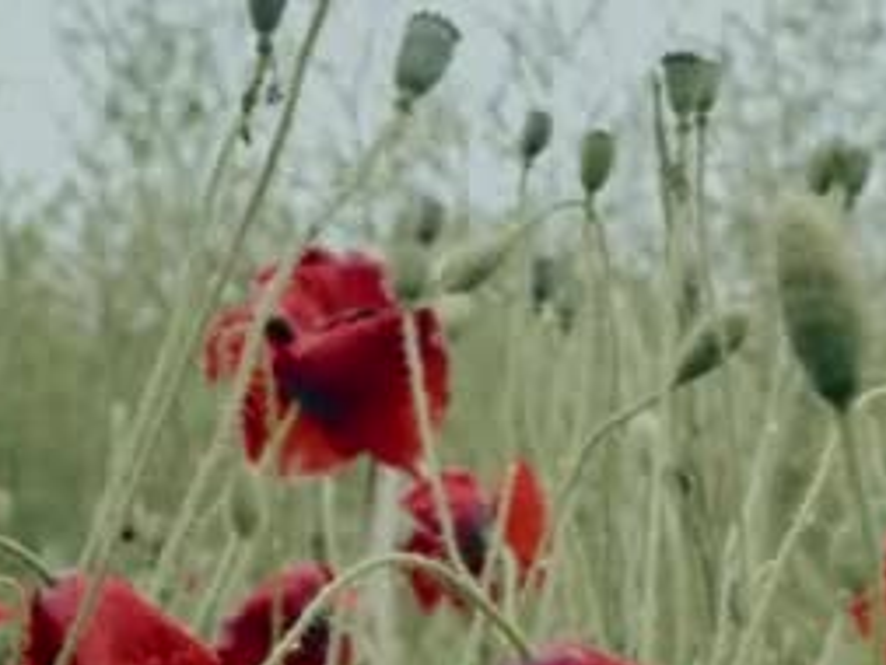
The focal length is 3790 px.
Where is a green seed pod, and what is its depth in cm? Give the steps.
Pixel: (821, 299)
Edge pixels: (800, 197), (842, 411)
Size in pixels = √((842 - 800)² + (411 - 197)²) = 218 px
Actual size ≈ 2.6 cm
Depth = focal length × actual size / size in pixels = 3790 × 2.6 / 218 = 45.2 cm
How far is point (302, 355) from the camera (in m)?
0.708
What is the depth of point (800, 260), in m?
0.458
